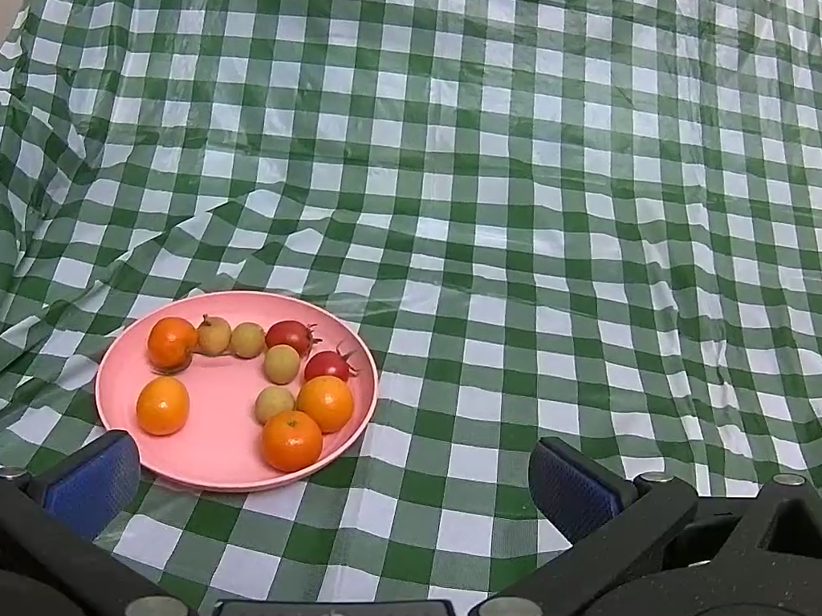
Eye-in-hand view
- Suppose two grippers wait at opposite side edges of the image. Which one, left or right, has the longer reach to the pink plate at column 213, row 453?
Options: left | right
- right
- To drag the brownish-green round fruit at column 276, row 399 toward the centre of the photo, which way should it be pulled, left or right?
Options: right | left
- right
